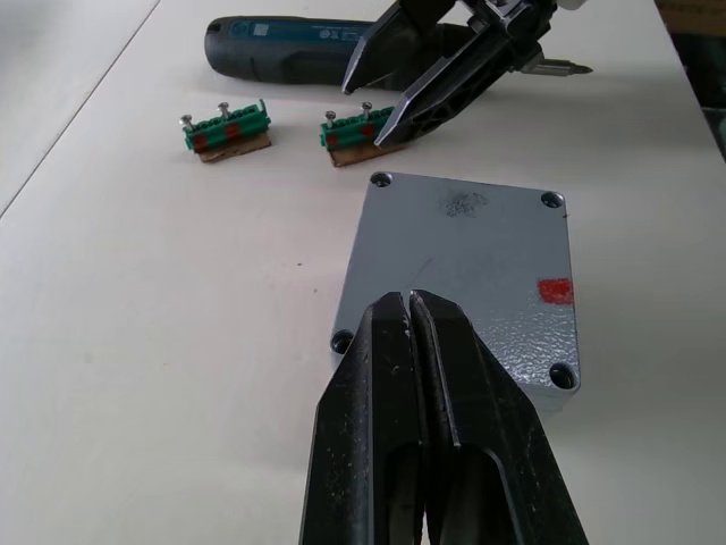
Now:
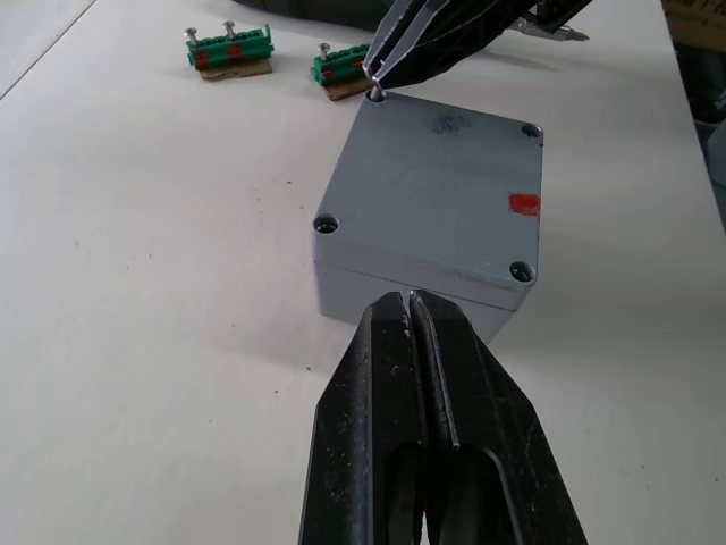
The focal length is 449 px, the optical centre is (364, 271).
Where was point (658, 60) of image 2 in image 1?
[668, 79]
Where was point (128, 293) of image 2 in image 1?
[147, 409]
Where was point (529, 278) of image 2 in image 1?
[572, 384]
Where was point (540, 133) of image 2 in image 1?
[562, 202]
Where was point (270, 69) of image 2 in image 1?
[269, 142]
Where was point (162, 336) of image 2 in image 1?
[186, 455]
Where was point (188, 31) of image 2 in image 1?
[184, 118]
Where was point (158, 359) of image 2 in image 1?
[183, 482]
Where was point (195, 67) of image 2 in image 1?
[194, 151]
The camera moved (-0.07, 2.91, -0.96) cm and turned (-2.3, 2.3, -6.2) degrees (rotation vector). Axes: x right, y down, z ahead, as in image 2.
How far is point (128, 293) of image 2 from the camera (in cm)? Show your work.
In image 1: (147, 409)
Lens distortion: small
With the camera's turn undone = (147, 409) rotated by (2.3, -2.3, 6.2) degrees = (114, 367)
Shift in y = 367 - 293 = 74 px
Pixels from centre = 367 - 271 = 96 px
Depth = (focal length × move down - pixels from centre × move ahead) / shift = (449 × 2.91 - 96 × (-0.96)) / 74 = (1306.59 - (-92.16)) / 74 = 1398.75 / 74 = 18.9 cm
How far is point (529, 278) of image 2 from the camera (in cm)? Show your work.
In image 1: (572, 384)
Lens distortion: small
With the camera's turn undone = (572, 384) rotated by (2.3, -2.3, 6.2) degrees = (537, 383)
Shift in y = 383 - 278 = 105 px
Pixels from centre = 383 - 271 = 112 px
Depth = (focal length × move down - pixels from centre × move ahead) / shift = (449 × 2.91 - 112 × (-0.96)) / 105 = (1306.59 - (-107.52)) / 105 = 1414.11 / 105 = 13.5 cm
